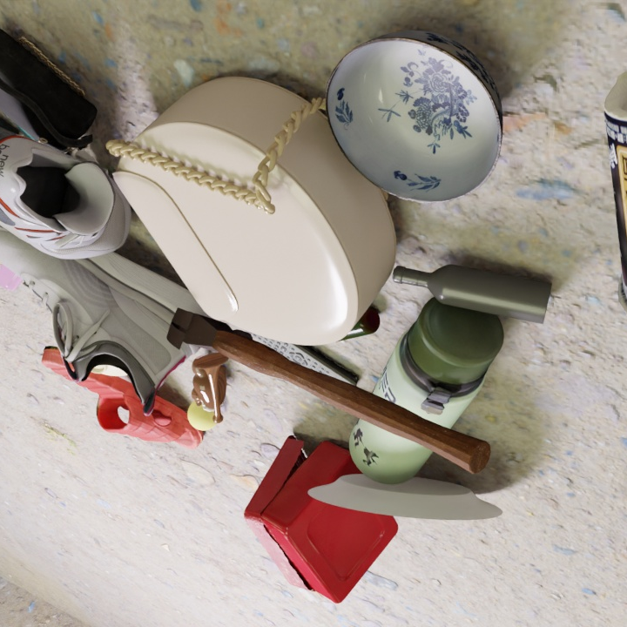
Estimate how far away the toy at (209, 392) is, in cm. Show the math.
Edge pixels: (217, 352), (214, 423)
Physical size across the line of sight: about 8.0 cm
Size in pixels = sqrt((217 - 214)^2 + (423 - 352)^2) = 71 px
Focal length: about 800 px
Depth = focal length * physical size / size in pixels = 800 * 8.0 / 71 = 90.1 cm
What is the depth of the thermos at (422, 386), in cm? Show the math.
Edge pixels: (470, 310), (378, 482)
Physical size across the line of sight: about 16.7 cm
Size in pixels = sqrt((470 - 378)^2 + (482 - 310)^2) = 195 px
Depth = focal length * physical size / size in pixels = 800 * 16.7 / 195 = 68.5 cm
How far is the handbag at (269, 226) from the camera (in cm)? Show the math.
Edge pixels: (183, 94), (349, 334)
Physical size across the line of sight: about 22.4 cm
Size in pixels = sqrt((349 - 183)^2 + (334 - 94)^2) = 292 px
Depth = focal length * physical size / size in pixels = 800 * 22.4 / 292 = 61.4 cm
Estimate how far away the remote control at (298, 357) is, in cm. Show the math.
Edge pixels: (249, 334), (359, 377)
Physical size across the line of sight: about 11.8 cm
Size in pixels = sqrt((359 - 249)^2 + (377 - 334)^2) = 118 px
Depth = focal length * physical size / size in pixels = 800 * 11.8 / 118 = 80.0 cm
